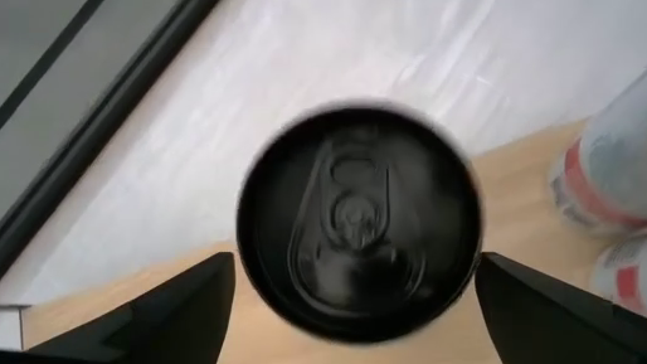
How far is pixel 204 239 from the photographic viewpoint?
30.0 cm

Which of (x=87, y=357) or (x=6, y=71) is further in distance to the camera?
(x=6, y=71)

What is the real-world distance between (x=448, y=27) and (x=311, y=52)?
109mm

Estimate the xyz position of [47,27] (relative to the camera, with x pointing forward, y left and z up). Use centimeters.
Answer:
(150.3, 103.2, 57.8)

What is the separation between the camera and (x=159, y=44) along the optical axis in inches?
13.61

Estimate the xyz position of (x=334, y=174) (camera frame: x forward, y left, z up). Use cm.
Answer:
(9.3, -0.2, 0.2)

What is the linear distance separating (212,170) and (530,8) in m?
0.274

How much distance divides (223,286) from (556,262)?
0.189 metres

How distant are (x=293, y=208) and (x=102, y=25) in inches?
66.13

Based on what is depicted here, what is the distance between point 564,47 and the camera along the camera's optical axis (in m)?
0.303

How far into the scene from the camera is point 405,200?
3.55 inches

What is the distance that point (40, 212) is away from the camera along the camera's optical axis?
32.0 cm

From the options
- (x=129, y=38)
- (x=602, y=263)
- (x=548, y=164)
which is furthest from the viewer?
(x=129, y=38)

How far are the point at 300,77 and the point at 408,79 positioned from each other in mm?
85

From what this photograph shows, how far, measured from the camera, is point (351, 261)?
8.9cm

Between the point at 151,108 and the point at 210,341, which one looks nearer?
the point at 210,341

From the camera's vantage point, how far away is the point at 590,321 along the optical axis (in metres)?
0.068

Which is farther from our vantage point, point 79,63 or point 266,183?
point 79,63

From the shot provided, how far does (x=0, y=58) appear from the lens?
1504 millimetres

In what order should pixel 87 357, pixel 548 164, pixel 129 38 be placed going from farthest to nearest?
1. pixel 129 38
2. pixel 548 164
3. pixel 87 357

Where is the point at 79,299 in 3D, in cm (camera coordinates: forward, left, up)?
(24.8, 15.3, -7.4)

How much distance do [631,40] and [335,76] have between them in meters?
0.213

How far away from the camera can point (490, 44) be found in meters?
0.313
